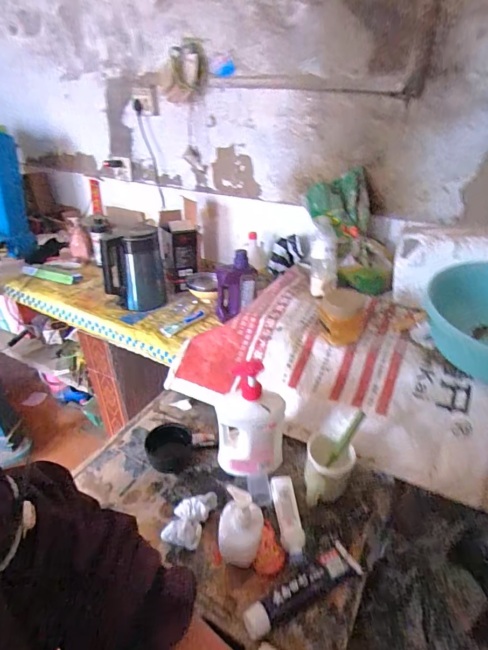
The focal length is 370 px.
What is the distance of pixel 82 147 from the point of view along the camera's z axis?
1.480m

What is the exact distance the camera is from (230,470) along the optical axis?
714 mm

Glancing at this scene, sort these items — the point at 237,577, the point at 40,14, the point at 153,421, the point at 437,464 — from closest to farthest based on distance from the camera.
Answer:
the point at 237,577 < the point at 437,464 < the point at 153,421 < the point at 40,14

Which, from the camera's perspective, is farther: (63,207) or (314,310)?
(63,207)

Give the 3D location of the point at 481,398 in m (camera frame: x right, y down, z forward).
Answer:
(0.447, 0.139, 0.700)

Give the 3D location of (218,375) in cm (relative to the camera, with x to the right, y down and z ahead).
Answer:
(-6.2, 12.1, 89.4)

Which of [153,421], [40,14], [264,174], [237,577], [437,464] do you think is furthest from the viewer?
[40,14]

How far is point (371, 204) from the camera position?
3.277 ft

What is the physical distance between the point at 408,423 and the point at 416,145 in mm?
682

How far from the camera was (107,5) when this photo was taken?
47.76 inches

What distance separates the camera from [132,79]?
1252mm

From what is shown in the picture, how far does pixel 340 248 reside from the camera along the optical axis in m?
1.019

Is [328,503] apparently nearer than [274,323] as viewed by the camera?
Yes

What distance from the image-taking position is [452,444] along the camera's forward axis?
2.201 feet

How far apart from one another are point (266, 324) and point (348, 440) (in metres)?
0.345

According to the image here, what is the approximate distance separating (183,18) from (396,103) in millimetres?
634

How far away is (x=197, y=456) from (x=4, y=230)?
1265 mm

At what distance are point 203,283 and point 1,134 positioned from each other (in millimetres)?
950

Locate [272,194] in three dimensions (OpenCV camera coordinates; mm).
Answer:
(89, -410, 1165)

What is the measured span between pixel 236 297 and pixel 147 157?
2.039 ft

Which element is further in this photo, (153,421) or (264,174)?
(264,174)

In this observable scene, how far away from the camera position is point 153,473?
73.1cm

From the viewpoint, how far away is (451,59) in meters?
0.811
